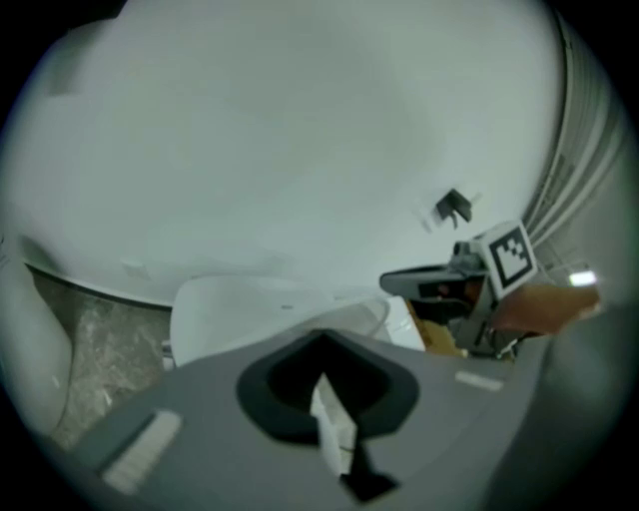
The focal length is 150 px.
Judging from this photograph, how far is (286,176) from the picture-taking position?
0.947ft

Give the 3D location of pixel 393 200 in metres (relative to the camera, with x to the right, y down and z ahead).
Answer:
(0.222, -0.174, 0.419)

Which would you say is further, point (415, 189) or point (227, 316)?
point (415, 189)

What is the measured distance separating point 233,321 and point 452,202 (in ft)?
2.473

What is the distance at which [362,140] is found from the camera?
0.862 ft

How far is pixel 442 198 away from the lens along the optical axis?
45.8 centimetres

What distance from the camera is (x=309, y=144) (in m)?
0.249

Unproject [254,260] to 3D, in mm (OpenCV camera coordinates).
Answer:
(-219, 14, 465)

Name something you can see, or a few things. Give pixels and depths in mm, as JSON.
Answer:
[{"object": "white lid", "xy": [262, 308], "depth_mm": 243}]

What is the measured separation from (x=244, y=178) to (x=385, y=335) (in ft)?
2.812

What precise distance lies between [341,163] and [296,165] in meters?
0.100

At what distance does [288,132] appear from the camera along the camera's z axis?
0.221 m

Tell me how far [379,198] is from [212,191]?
1.382ft

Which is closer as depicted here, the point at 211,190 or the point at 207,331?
the point at 207,331

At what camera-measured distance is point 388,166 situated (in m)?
0.324

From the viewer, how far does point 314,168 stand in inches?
11.45

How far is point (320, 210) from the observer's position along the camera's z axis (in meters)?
0.383

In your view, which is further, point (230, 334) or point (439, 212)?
point (439, 212)
